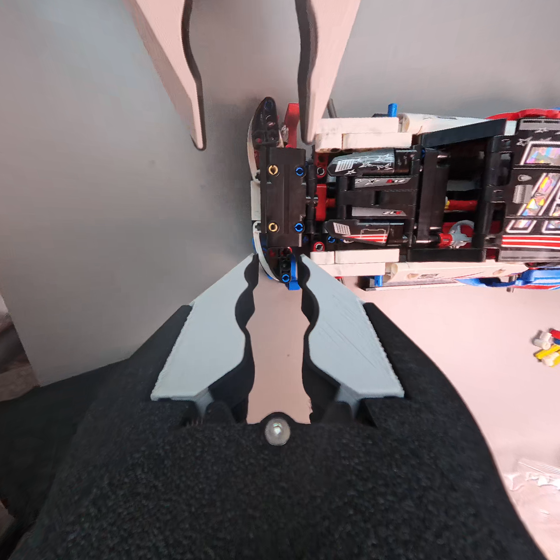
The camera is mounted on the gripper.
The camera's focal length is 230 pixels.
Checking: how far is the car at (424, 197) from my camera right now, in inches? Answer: 5.5
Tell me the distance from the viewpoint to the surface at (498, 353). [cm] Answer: 22.6
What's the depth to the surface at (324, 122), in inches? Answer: 5.3
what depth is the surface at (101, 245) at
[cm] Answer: 16.6
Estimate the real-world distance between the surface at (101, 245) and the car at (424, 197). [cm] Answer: 21.4
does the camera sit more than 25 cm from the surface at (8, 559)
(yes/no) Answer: yes
